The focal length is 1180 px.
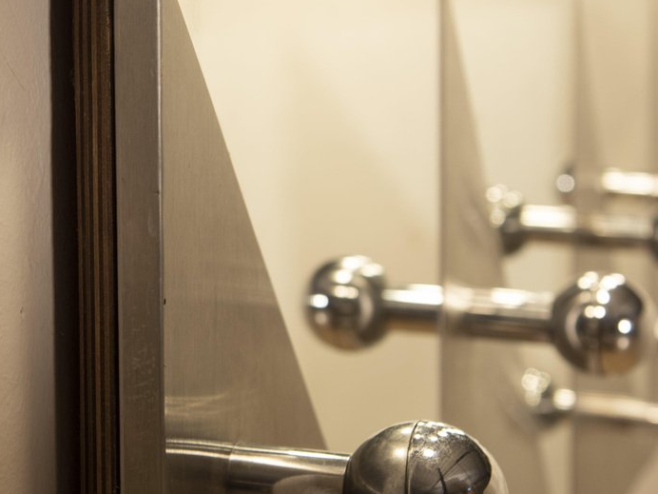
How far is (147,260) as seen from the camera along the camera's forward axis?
0.80 feet

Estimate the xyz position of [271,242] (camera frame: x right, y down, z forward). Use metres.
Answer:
(-0.01, 0.00, 0.30)

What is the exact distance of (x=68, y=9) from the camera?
0.25 metres

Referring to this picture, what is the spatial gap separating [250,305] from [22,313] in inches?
2.6

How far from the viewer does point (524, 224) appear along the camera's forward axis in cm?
47

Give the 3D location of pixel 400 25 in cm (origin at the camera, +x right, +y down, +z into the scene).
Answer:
(2, -7, 36)

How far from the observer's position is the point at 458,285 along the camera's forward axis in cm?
42

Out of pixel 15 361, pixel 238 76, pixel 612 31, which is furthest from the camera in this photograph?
pixel 612 31

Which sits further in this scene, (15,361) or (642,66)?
(642,66)

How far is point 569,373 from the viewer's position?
1.77ft

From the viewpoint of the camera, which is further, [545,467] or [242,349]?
[545,467]

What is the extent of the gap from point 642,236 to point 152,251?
1.27 ft

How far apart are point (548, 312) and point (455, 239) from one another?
48 mm

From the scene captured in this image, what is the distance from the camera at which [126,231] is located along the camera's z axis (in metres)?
0.24

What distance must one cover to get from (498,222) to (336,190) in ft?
0.44

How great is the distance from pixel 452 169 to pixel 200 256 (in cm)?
17

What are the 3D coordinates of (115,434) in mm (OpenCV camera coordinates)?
(-45, 39, 248)

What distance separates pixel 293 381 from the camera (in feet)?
1.02

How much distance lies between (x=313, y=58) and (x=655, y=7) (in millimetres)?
413

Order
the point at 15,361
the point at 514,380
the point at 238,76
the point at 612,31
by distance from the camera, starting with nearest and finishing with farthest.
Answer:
the point at 15,361 → the point at 238,76 → the point at 514,380 → the point at 612,31

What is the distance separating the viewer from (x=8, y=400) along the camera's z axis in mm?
233

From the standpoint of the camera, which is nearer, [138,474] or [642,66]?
[138,474]

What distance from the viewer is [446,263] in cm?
41
